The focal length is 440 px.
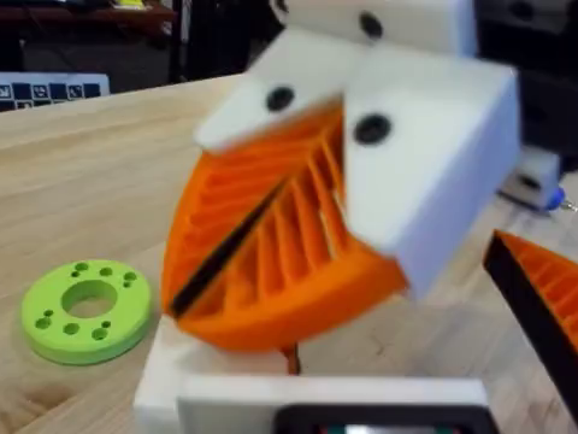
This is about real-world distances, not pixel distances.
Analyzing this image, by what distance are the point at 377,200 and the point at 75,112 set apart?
22.86 inches

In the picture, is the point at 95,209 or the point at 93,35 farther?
the point at 93,35

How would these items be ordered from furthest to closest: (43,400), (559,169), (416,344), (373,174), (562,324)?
(416,344) → (43,400) → (559,169) → (373,174) → (562,324)

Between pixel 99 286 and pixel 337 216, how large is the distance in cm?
26.8

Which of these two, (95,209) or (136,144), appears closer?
(95,209)

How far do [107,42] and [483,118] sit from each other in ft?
12.232

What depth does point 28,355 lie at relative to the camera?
29.7 centimetres

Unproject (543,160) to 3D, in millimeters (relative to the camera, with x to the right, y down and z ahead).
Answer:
(89, -20, 154)

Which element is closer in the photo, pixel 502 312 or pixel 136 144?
pixel 502 312

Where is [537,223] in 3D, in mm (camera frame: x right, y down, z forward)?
(337, 9, 596)

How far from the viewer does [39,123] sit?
0.548 m

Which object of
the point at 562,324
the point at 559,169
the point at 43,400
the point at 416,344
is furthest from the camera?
the point at 416,344

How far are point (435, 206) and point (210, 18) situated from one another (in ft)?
8.754

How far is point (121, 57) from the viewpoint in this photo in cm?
313.8

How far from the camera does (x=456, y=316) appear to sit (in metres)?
0.415

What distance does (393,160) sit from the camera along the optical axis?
0.123 m

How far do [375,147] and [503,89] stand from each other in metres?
0.038

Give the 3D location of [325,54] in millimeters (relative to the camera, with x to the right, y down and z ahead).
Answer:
(14, -61, 166)

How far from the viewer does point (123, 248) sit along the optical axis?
39.9cm

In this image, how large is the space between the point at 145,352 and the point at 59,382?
5.7 centimetres

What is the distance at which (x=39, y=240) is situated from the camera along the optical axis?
1.268ft

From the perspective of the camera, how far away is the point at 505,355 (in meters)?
0.388

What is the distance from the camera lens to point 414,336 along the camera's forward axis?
1.257ft
